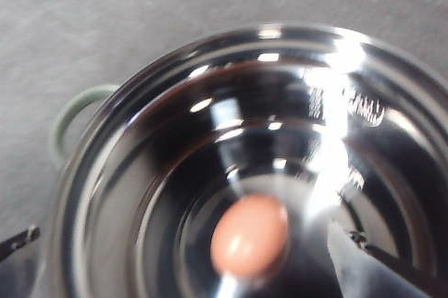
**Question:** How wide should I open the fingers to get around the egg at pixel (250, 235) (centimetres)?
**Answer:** 4.7 cm

